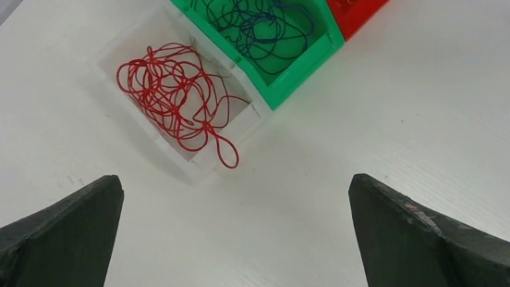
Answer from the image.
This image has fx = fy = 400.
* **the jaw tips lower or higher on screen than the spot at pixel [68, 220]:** higher
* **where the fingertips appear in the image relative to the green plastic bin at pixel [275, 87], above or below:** below
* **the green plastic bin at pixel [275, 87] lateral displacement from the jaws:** right: 44 mm
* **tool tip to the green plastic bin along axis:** 245 mm
